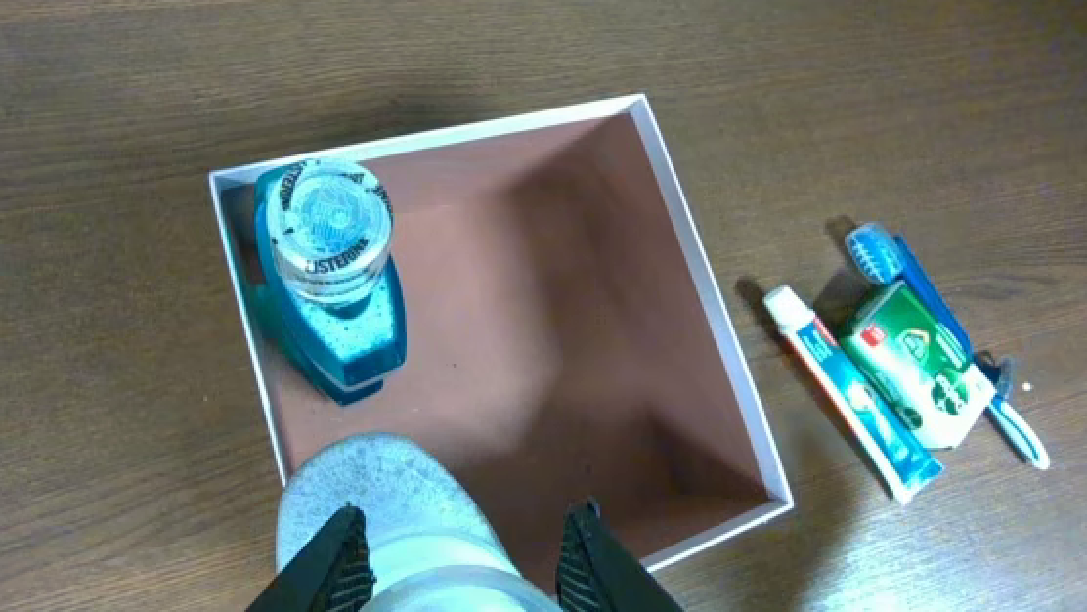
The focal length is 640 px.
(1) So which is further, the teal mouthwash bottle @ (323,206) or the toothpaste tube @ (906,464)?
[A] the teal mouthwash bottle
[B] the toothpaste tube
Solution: B
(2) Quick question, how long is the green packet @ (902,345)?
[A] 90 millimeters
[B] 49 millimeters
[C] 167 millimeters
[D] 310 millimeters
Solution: A
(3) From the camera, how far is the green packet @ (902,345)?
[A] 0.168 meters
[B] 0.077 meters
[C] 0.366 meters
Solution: C
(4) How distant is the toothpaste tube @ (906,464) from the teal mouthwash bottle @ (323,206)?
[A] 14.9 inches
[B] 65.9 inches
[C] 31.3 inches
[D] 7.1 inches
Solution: A
